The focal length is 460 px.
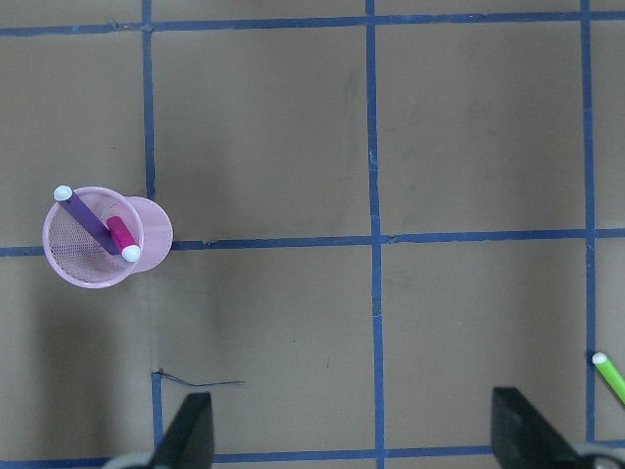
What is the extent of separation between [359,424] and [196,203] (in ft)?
0.994

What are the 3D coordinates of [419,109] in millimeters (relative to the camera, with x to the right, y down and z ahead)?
(117, -137, 502)

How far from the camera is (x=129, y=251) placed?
1.286ft

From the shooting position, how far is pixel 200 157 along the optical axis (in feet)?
1.649

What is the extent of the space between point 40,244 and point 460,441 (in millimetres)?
513

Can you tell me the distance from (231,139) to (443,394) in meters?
0.366

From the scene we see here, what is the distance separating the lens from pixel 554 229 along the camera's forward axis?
0.505 metres

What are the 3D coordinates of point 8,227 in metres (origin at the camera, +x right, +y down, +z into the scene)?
(-0.334, -0.008, 0.504)

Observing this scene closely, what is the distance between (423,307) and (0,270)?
46.8 centimetres

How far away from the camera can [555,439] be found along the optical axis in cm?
11.2

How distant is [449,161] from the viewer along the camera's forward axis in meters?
0.503

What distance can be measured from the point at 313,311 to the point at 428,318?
127 millimetres

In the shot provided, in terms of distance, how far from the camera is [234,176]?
50.3 centimetres

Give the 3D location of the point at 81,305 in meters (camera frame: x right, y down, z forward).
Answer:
(-0.254, 0.078, 0.506)

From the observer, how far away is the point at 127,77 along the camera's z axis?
50.0cm

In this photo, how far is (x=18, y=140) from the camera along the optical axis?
1.646 feet

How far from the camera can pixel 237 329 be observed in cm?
50.7

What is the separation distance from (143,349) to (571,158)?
51.6cm
